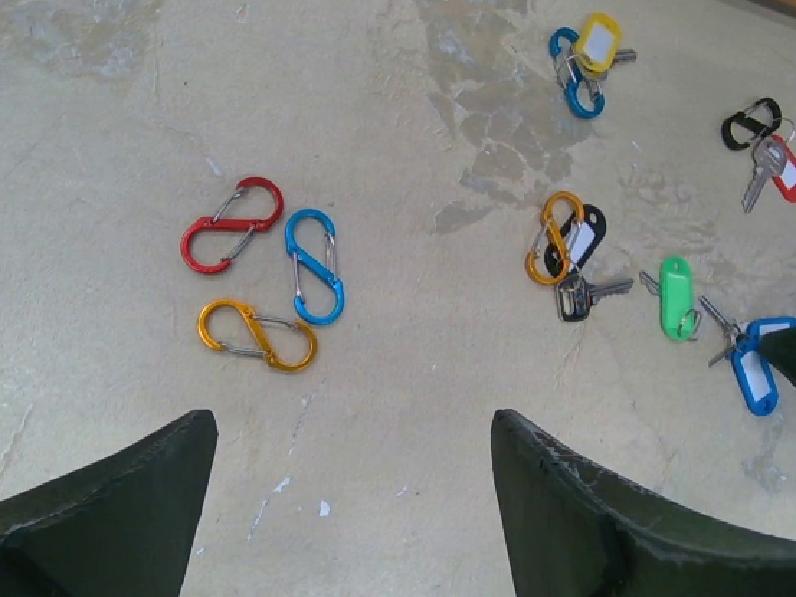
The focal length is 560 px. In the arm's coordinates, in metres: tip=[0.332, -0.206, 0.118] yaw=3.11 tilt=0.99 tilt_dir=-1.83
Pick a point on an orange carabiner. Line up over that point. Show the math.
Orange carabiner: pixel (246, 310)
Going straight down, the gripper lands at: (285, 412)
Error right in the image ≈ -0.018 m
Error up in the image ≈ 0.043 m
Image right, in the arm's axes = (cos(yaw), sin(yaw)) = (cos(3.11), sin(3.11)) = (-1.000, 0.032)
Image up, in the arm's axes = (-sin(yaw), cos(yaw)) = (-0.032, -1.000)
Move = error right × image right + error up × image up = -0.018 × (-1.000, 0.032) + 0.043 × (-0.032, -1.000) = (0.017, -0.044) m
New position = tip + move = (0.332, -0.206) + (0.017, -0.044) = (0.349, -0.250) m
Length of the move = √(0.017² + (-0.044)²) = 0.047 m
Lined up already (within 0.02 m)? 0.047 ≥ 0.02, so no
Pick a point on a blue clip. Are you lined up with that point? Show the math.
Blue clip: pixel (569, 35)
Going straight down, the gripper lands at: (285, 412)
Error right in the image ≈ 0.149 m
Error up in the image ≈ 0.202 m
Image right, in the arm's axes = (cos(yaw), sin(yaw)) = (cos(3.11), sin(3.11)) = (-1.000, 0.032)
Image up, in the arm's axes = (-sin(yaw), cos(yaw)) = (-0.032, -1.000)
Move = error right × image right + error up × image up = 0.149 × (-1.000, 0.032) + 0.202 × (-0.032, -1.000) = (-0.155, -0.197) m
New position = tip + move = (0.332, -0.206) + (-0.155, -0.197) = (0.177, -0.403) m
Length of the move = √((-0.155)² + (-0.197)²) = 0.251 m
Lined up (within 0.02 m)? 0.251 ≥ 0.02, so no
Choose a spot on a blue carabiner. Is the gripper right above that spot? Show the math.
Blue carabiner: pixel (326, 272)
Going straight down, the gripper lands at: (285, 412)
Error right in the image ≈ 0.015 m
Error up in the image ≈ 0.062 m
Image right, in the arm's axes = (cos(yaw), sin(yaw)) = (cos(3.11), sin(3.11)) = (-1.000, 0.032)
Image up, in the arm's axes = (-sin(yaw), cos(yaw)) = (-0.032, -1.000)
Move = error right × image right + error up × image up = 0.015 × (-1.000, 0.032) + 0.062 × (-0.032, -1.000) = (-0.017, -0.062) m
New position = tip + move = (0.332, -0.206) + (-0.017, -0.062) = (0.315, -0.268) m
Length of the move = √((-0.017)² + (-0.062)²) = 0.064 m
Lined up (within 0.02 m)? 0.064 ≥ 0.02, so no
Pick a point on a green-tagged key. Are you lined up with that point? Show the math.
Green-tagged key: pixel (681, 320)
Going straight down, the gripper lands at: (285, 412)
Error right in the image ≈ 0.221 m
Error up in the image ≈ 0.048 m
Image right, in the arm's axes = (cos(yaw), sin(yaw)) = (cos(3.11), sin(3.11)) = (-1.000, 0.032)
Image up, in the arm's axes = (-sin(yaw), cos(yaw)) = (-0.032, -1.000)
Move = error right × image right + error up × image up = 0.221 × (-1.000, 0.032) + 0.048 × (-0.032, -1.000) = (-0.223, -0.041) m
New position = tip + move = (0.332, -0.206) + (-0.223, -0.041) = (0.109, -0.247) m
Length of the move = √((-0.223)² + (-0.041)²) = 0.227 m
Lined up (within 0.02 m)? 0.227 ≥ 0.02, so no
